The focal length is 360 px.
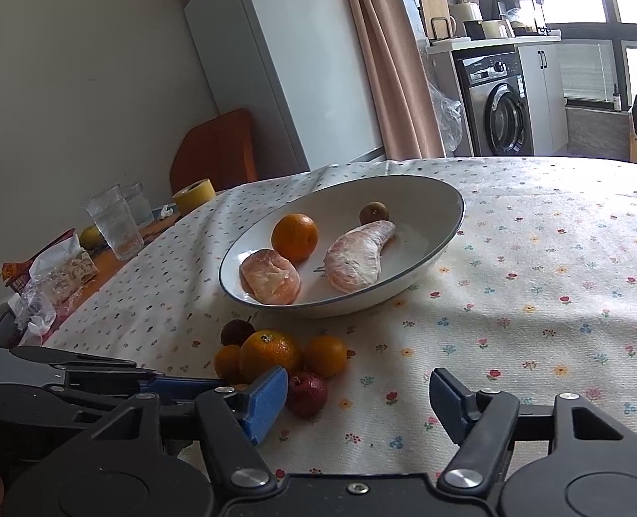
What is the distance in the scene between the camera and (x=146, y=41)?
3.874 feet

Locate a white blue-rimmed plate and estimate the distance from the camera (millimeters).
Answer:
[420, 203], 318 millimeters

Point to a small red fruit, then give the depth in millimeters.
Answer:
[308,393], 185 millimeters

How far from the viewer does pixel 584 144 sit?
2.022 meters

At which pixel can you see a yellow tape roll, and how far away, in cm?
(194,193), 64.8 cm

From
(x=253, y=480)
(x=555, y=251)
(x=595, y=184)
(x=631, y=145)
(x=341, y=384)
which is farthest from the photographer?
(x=631, y=145)

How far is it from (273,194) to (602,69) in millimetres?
2633

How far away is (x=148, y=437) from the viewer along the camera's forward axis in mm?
65

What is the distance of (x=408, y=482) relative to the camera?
5.3 centimetres

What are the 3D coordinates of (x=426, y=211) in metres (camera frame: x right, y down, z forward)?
(0.094, -0.042, 0.308)

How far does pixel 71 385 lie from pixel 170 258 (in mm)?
349

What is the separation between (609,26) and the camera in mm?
1447

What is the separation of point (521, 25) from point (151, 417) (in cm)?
270.2

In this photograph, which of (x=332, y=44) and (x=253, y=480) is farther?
(x=332, y=44)

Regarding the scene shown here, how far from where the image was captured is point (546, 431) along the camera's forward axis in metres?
0.070

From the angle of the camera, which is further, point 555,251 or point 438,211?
point 438,211

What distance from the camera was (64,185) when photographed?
1.139 m

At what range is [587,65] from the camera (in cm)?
179.0

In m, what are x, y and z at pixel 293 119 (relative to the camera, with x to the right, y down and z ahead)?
(-0.083, -0.427, 1.063)

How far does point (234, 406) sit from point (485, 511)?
0.071 metres
